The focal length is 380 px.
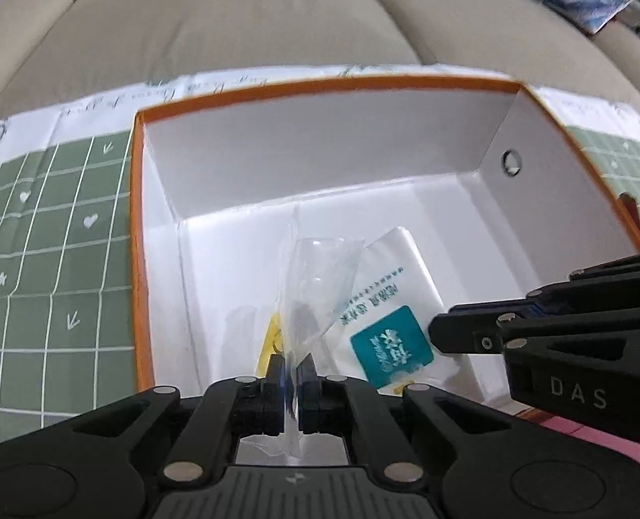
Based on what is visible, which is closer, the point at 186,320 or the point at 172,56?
the point at 186,320

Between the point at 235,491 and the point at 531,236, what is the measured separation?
1.006 feet

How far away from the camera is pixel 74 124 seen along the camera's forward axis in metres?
0.35

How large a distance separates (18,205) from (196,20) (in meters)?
0.40

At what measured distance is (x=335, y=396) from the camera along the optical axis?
3.82 inches

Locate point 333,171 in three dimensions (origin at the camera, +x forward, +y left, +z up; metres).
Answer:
(0.288, -0.011, 0.069)

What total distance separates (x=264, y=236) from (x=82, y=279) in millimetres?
149

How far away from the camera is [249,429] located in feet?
0.29

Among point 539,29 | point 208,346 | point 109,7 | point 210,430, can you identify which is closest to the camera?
point 210,430

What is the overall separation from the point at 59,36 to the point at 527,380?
2.751 ft

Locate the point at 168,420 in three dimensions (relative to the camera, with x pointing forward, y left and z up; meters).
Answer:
(0.074, 0.034, -0.036)

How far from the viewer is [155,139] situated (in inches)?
8.16

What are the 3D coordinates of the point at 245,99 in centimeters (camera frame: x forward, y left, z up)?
(20.7, 4.3, 9.6)

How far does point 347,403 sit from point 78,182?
0.34 meters

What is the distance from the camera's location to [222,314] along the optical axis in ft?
0.81

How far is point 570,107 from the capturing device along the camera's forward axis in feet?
1.51

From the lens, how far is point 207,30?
46.8 cm

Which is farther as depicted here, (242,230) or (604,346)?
(242,230)

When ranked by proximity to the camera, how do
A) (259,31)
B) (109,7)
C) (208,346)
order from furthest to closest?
(109,7), (259,31), (208,346)

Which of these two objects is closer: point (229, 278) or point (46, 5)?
point (229, 278)

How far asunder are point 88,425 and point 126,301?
20.5cm

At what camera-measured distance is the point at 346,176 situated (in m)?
0.30

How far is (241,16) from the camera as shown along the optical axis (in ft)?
1.62
